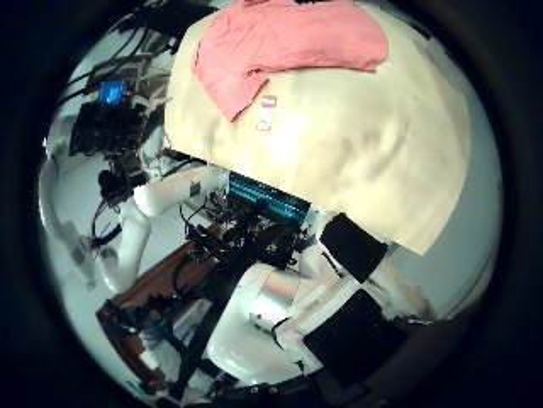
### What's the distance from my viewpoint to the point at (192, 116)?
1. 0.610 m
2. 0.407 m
2

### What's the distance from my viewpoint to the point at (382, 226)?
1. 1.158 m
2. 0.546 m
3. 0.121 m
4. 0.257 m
4

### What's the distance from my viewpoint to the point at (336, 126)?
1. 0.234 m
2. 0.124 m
1

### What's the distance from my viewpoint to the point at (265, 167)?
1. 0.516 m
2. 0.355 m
2

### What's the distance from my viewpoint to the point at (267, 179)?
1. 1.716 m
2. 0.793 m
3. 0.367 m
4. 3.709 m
3

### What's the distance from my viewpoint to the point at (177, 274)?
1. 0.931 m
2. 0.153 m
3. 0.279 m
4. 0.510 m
4

